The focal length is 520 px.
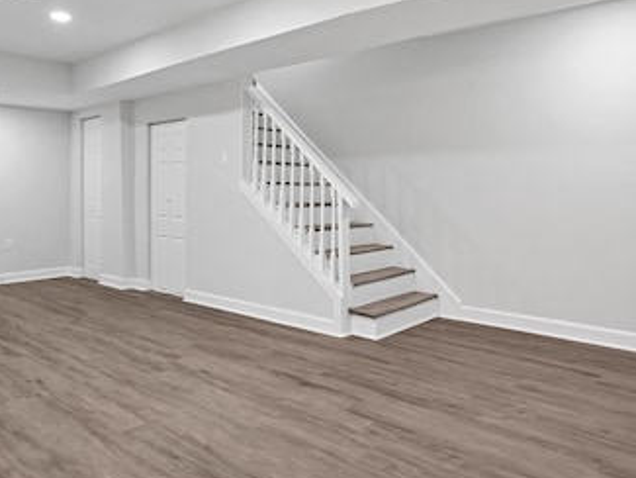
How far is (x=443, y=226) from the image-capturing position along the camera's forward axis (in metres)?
4.94

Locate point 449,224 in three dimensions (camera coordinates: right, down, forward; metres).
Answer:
(1.24, -0.16, 4.90)

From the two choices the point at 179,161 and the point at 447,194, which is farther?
the point at 179,161

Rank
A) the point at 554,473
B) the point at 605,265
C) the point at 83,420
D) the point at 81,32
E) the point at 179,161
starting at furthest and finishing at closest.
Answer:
the point at 179,161
the point at 81,32
the point at 605,265
the point at 83,420
the point at 554,473

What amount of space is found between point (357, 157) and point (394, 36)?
1865 mm

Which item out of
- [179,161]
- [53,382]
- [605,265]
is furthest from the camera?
[179,161]

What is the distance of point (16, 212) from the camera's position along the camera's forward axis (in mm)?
7110

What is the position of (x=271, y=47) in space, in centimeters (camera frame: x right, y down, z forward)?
(-37, -154, 405)

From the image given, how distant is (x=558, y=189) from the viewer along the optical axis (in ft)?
13.8

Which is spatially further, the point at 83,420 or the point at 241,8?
the point at 241,8

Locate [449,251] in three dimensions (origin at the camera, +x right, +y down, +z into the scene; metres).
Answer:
(1.24, 0.10, 4.93)

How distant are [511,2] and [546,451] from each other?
2.45m

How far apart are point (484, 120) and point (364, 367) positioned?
95.7 inches

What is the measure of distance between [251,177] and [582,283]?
3.05 meters

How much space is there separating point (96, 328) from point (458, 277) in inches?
130

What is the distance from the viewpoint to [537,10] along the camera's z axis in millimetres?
3215

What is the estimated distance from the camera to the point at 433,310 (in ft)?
16.4

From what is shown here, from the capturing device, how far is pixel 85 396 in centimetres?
320

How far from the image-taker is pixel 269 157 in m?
5.37

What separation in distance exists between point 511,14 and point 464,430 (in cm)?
253

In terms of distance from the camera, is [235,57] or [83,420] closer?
[83,420]

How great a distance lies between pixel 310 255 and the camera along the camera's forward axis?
459 cm

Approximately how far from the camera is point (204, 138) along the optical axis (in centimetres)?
547
